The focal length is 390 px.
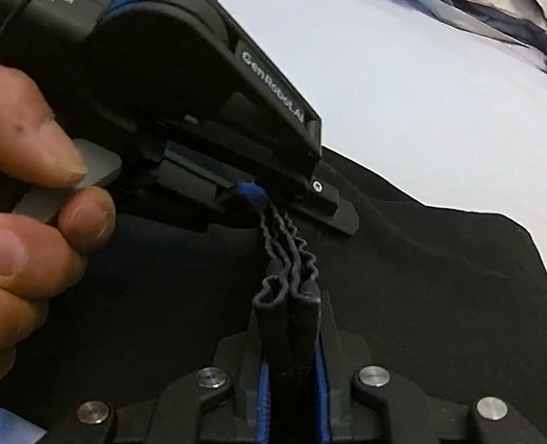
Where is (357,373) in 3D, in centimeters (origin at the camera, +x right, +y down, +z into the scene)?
(1.9, 3.5, 8.3)

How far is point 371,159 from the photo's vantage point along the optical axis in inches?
14.45

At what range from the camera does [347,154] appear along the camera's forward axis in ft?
1.190

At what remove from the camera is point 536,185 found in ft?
1.376

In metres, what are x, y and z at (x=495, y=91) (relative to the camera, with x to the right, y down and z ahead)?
(0.402, -0.234, 0.595)

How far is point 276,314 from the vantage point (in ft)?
0.303

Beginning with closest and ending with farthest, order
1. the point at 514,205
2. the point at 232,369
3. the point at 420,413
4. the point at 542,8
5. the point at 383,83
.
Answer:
the point at 420,413 < the point at 232,369 < the point at 514,205 < the point at 383,83 < the point at 542,8

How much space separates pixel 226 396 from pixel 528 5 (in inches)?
50.53

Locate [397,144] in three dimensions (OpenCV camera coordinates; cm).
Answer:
(13.3, -8.2, 39.6)

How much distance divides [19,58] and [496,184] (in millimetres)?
449

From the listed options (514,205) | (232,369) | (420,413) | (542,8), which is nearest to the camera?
(420,413)

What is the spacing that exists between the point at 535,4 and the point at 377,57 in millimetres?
805

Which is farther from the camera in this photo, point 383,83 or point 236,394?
point 383,83

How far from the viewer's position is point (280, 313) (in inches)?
3.65

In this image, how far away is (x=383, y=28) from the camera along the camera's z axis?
2.204 feet

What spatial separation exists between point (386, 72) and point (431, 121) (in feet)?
0.392

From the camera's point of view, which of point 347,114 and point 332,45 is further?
point 332,45

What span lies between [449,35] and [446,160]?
0.574m

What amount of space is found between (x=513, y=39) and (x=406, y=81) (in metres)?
0.702

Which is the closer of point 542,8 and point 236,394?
point 236,394

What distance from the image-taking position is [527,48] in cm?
93.2

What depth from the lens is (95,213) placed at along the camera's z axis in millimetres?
101

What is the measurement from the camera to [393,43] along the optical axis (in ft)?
2.043
